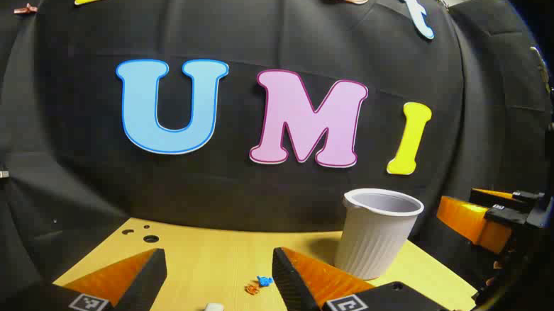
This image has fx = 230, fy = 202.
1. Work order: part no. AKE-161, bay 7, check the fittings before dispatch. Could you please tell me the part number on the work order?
AKE-161
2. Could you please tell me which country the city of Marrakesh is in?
Marrakesh is in Morocco.
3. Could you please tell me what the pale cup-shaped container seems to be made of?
It seems to be made of plastic.
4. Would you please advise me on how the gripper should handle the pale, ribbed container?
Grip it gently by its side or rim and keep it upright, so that it isn't squashed or tipped over.
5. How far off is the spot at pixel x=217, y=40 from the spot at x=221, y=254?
around 72.7 centimeters
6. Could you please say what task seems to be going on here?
The gripper seems to be getting ready to pick up the small objects on the table, though nothing is in its grasp yet.
